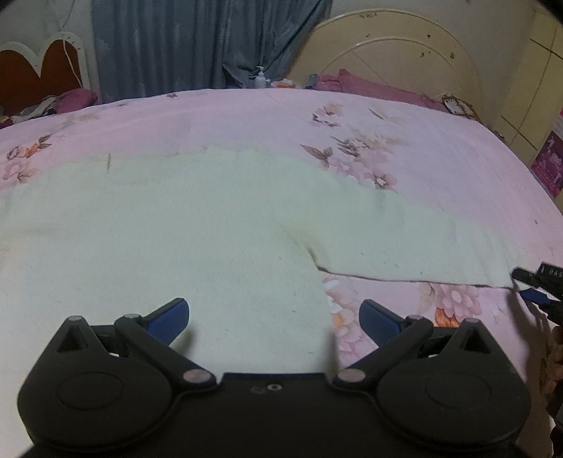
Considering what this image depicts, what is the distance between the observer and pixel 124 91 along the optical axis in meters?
1.180

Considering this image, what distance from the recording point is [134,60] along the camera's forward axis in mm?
1054

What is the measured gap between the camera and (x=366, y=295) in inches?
9.03

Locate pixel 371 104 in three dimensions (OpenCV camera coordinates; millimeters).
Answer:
(215, -296, 501)

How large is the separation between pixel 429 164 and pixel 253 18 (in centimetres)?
127.2

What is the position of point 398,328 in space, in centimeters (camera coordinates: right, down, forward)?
(5.3, 3.9, 10.0)

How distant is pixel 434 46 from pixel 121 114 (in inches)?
72.83

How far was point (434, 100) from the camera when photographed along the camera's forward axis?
1.442 meters

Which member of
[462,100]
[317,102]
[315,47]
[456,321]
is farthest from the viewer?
[462,100]

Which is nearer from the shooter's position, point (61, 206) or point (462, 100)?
point (61, 206)

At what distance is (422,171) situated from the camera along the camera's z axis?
14.40 inches

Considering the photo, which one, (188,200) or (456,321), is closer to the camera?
(456,321)

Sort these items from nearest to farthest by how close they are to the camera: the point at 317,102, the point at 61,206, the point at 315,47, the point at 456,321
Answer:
1. the point at 456,321
2. the point at 61,206
3. the point at 317,102
4. the point at 315,47

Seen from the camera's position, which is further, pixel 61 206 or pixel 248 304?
pixel 61 206

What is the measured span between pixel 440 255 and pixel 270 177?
22.7 cm

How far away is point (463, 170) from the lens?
1.273 ft

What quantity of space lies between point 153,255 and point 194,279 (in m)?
0.049

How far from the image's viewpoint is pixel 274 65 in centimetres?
122.1

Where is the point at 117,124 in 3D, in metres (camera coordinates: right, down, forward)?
(-0.270, -0.195, 0.362)

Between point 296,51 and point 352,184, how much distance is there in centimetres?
130.7

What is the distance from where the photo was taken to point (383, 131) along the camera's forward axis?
430mm

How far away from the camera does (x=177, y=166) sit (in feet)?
1.014

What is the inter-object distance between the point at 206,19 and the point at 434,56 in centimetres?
144.6
